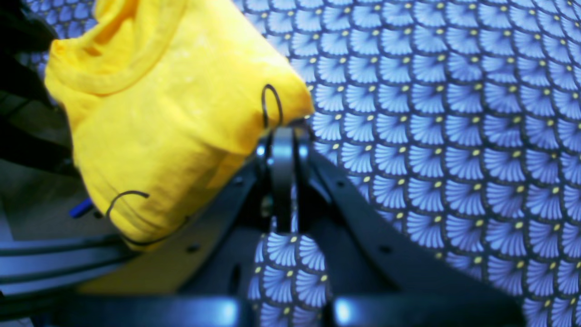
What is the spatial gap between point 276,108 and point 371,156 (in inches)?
3.73

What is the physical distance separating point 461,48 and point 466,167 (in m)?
0.108

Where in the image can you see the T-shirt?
[172,113]

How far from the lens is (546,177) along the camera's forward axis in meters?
0.191

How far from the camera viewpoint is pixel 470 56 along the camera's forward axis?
0.218m

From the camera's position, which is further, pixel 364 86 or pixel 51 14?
pixel 51 14

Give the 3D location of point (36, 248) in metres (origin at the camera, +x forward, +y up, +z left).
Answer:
(0.256, -0.088, 0.267)

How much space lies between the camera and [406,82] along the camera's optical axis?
222mm

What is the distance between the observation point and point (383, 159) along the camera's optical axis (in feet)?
0.699

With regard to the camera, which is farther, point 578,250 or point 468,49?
point 468,49

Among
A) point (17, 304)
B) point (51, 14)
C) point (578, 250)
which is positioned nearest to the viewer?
point (578, 250)

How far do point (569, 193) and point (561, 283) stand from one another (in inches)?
2.62

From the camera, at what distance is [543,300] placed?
177 millimetres

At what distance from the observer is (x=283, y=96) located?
17.6cm

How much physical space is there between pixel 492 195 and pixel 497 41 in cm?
13.7

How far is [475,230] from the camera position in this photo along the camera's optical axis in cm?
19.1

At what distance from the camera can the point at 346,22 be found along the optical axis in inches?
9.44

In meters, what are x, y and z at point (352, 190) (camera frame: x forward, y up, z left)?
(0.080, -0.009, -0.020)
